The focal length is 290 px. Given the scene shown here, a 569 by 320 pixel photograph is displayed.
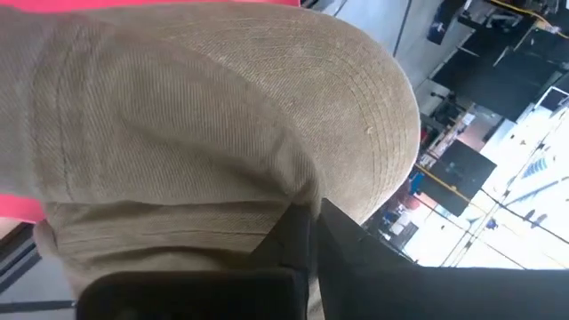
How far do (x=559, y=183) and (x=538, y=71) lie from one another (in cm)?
145.8

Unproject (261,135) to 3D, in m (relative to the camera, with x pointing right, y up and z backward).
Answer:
(-0.007, 0.009, -0.101)

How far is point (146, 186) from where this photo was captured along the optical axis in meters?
0.106

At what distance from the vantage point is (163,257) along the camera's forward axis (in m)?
0.107

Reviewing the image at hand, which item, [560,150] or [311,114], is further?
[560,150]

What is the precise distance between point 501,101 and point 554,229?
1.733 metres

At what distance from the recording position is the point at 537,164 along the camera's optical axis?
11.969ft

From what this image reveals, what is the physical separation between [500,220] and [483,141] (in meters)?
1.134

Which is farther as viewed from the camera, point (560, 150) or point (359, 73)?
point (560, 150)

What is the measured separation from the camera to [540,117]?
384.7 centimetres

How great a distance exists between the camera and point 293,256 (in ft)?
0.206

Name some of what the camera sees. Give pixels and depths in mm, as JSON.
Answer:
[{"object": "hat", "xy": [212, 134], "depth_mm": 101}]

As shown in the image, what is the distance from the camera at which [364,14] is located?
235.1 cm

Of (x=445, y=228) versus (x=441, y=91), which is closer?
(x=445, y=228)

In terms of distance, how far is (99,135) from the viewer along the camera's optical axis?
10.1 cm

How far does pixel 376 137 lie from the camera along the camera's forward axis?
0.134 metres

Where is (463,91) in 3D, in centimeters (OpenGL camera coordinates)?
(268.0, 104.7, -420.0)

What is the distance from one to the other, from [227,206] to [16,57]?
8.7 cm
